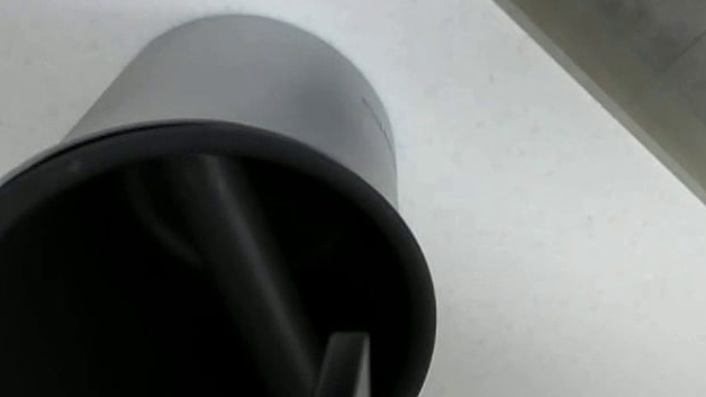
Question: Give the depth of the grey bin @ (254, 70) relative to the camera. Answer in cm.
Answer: By my estimate, the grey bin @ (254, 70) is 33.1 cm from the camera.

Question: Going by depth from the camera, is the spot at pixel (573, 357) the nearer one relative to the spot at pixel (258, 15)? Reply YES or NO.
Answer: NO

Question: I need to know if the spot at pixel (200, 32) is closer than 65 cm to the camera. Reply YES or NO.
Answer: YES

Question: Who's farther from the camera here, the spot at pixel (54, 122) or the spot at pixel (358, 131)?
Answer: Of the spot at pixel (54, 122) and the spot at pixel (358, 131), the more remote from the camera is the spot at pixel (54, 122).

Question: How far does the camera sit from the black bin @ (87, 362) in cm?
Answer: The camera is separated from the black bin @ (87, 362) by 36.5 cm.

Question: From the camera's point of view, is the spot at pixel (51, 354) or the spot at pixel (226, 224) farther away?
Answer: Of the spot at pixel (226, 224) and the spot at pixel (51, 354), the more distant from the viewpoint is the spot at pixel (51, 354).

